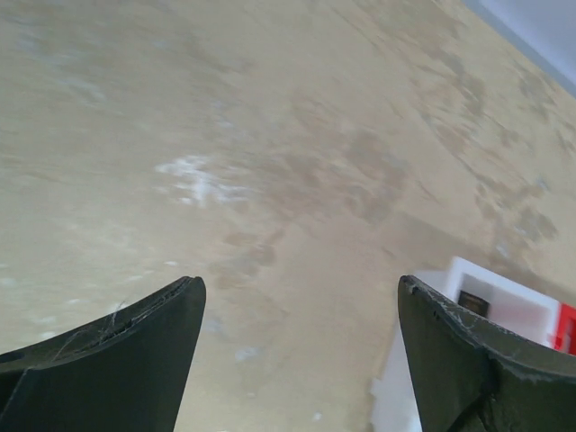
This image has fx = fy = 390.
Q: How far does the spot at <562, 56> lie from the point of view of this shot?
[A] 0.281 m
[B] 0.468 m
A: [B]
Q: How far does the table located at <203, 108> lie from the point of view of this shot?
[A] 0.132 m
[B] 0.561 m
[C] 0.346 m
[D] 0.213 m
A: [C]
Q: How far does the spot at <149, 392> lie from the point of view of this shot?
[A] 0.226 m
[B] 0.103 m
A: [B]
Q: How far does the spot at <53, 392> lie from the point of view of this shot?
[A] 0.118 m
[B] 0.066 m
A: [B]
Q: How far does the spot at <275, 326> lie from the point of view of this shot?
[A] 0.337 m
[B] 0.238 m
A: [A]
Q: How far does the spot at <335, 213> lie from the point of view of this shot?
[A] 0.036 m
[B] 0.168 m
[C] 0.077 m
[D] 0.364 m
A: [D]
